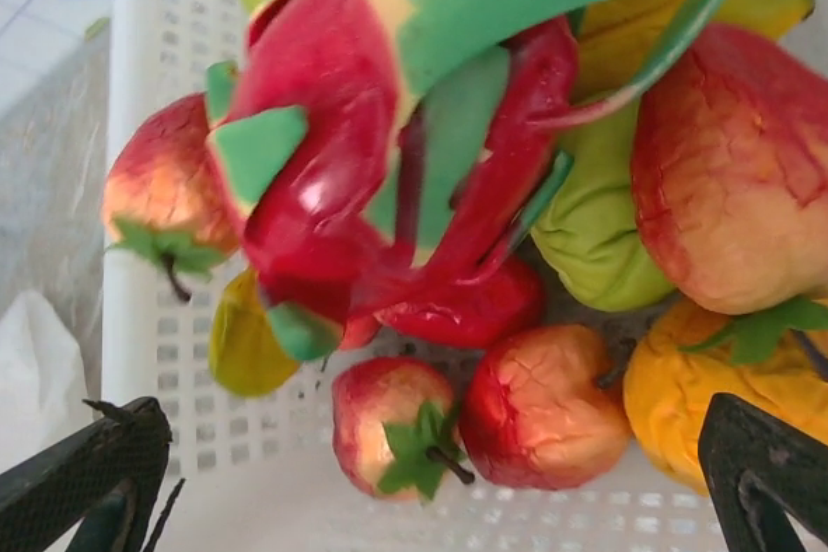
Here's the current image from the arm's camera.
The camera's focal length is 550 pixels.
If this image were projected onto a thin translucent screen, which side of the large apple @ (754,170) would the dragon fruit @ (376,128) seem to be on, right or left, to someone standing beside the projector?
left
Rejecting the object shown lower in the frame, which of the orange @ (712,380) or the large apple @ (754,170) would be chosen?
the large apple
To move the view from the large apple @ (754,170) over to the dragon fruit @ (376,128), should the camera pan left or right?
left
Reading the image from its top edge downward, does the orange @ (712,380) come after the green pear @ (600,226)?
yes
To reach the green pear @ (600,226) from the image centre, should the gripper move away from or towards the image's left edge?
away from
